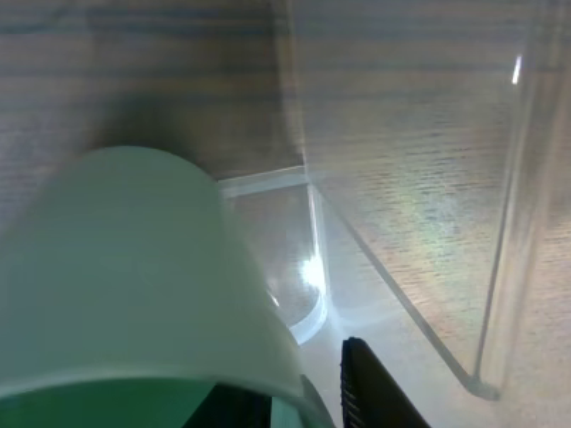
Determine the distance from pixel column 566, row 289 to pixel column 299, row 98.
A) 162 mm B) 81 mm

A) 162 mm

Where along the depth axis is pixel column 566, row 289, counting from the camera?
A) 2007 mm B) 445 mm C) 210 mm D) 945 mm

C) 210 mm

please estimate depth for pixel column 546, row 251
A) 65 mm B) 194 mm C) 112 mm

B) 194 mm

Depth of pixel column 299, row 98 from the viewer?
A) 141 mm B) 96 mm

A) 141 mm

